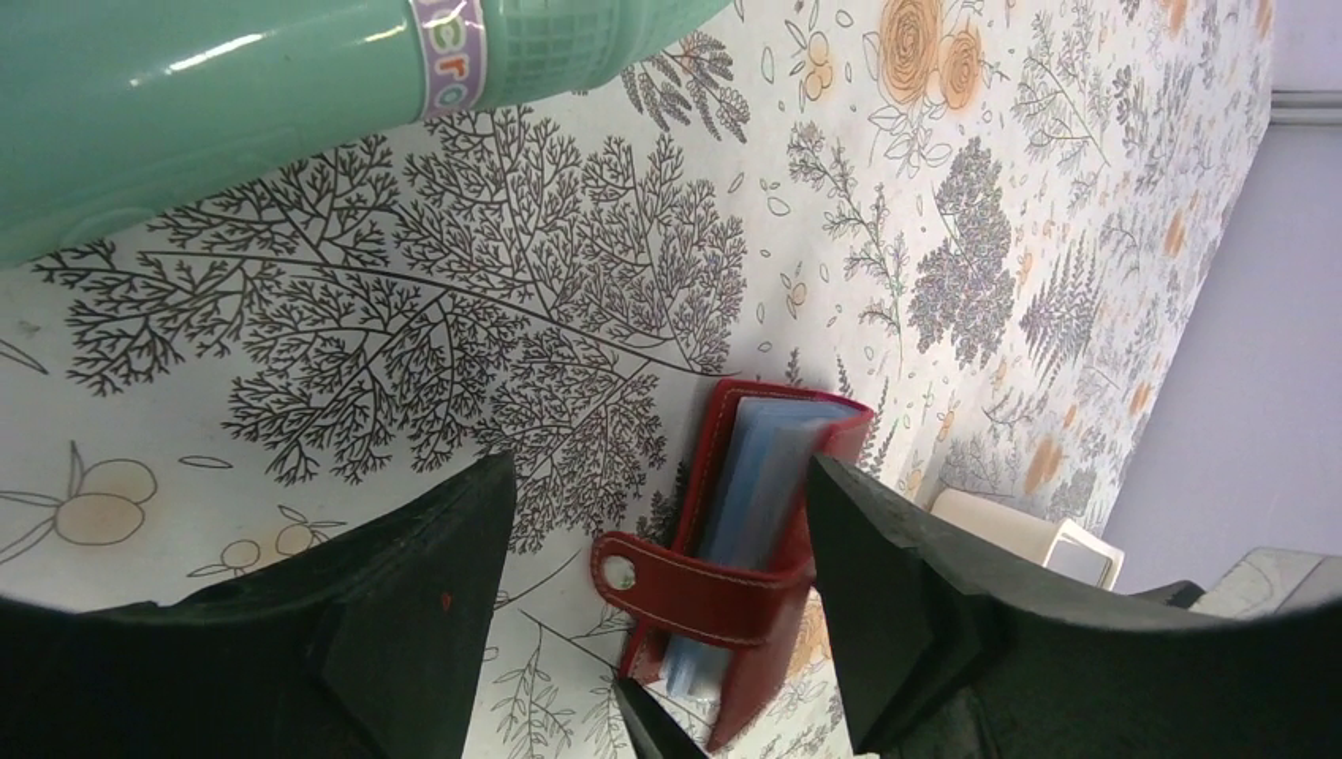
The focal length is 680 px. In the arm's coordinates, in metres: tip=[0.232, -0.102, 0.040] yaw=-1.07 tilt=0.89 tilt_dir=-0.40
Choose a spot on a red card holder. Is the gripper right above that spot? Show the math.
Red card holder: pixel (728, 607)
Going straight down, the gripper lands at: (575, 427)
Offset right in the image ≈ 0.019 m
Offset up in the image ≈ -0.046 m
Image right, in the arm's axes = (cos(yaw), sin(yaw)) = (cos(-1.07), sin(-1.07)) = (0.480, -0.877)
Image up, in the arm's axes = (-sin(yaw), cos(yaw)) = (0.877, 0.480)
Move = offset right × image right + offset up × image up = 0.019 × (0.480, -0.877) + (-0.046) × (0.877, 0.480) = (-0.031, -0.039) m
New position = tip + move = (0.232, -0.102) + (-0.031, -0.039) = (0.201, -0.141) m
Length of the move = √((-0.031)² + (-0.039)²) = 0.050 m
Lined up (within 0.02 m)? 0.050 ≥ 0.02, so no
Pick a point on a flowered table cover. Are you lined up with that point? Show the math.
Flowered table cover: pixel (882, 201)
Going straight down, the gripper lands at: (575, 427)
Offset right in the image ≈ 0.134 m
Offset up in the image ≈ 0.046 m
Image right, in the arm's axes = (cos(yaw), sin(yaw)) = (cos(-1.07), sin(-1.07)) = (0.480, -0.877)
Image up, in the arm's axes = (-sin(yaw), cos(yaw)) = (0.877, 0.480)
Move = offset right × image right + offset up × image up = 0.134 × (0.480, -0.877) + 0.046 × (0.877, 0.480) = (0.105, -0.095) m
New position = tip + move = (0.232, -0.102) + (0.105, -0.095) = (0.337, -0.197) m
Length of the move = √(0.105² + (-0.095)²) = 0.142 m
Lined up (within 0.02 m)? 0.142 ≥ 0.02, so no
